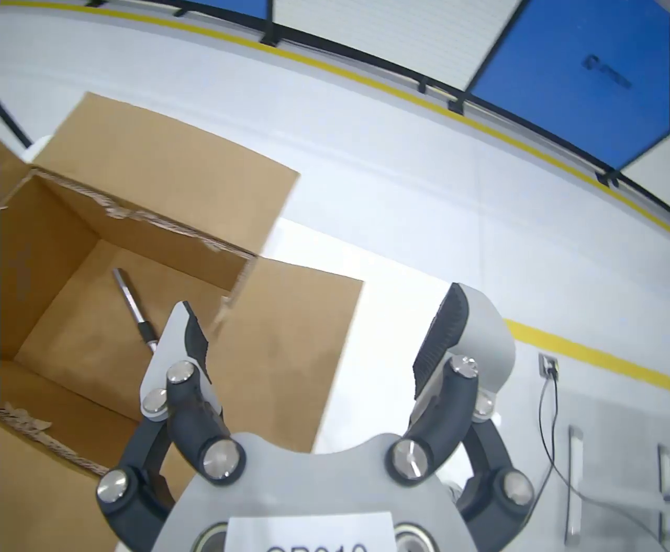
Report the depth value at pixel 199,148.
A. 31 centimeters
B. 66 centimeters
A.
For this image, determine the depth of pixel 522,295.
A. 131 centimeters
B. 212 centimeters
A.
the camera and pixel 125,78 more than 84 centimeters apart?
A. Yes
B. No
A.
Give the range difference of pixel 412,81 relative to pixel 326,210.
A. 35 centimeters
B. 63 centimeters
B.
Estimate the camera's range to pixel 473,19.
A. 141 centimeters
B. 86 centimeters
A.
